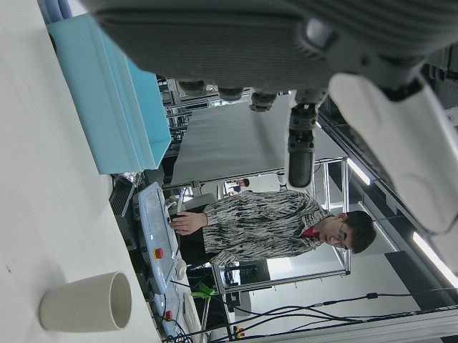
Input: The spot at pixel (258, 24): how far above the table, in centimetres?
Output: About 31.6 cm
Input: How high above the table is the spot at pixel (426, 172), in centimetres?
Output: About 35.2 cm
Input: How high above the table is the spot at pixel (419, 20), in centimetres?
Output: About 34.2 cm
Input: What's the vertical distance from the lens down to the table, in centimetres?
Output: About 30.8 cm
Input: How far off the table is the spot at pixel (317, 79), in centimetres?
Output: About 33.0 cm
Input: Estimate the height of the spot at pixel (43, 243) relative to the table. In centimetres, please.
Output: About 0.0 cm
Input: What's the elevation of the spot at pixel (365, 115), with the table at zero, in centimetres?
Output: About 33.9 cm
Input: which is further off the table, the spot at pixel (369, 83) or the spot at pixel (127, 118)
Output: The spot at pixel (369, 83)
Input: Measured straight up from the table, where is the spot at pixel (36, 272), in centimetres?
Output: About 0.0 cm
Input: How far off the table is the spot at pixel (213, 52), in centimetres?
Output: About 30.5 cm
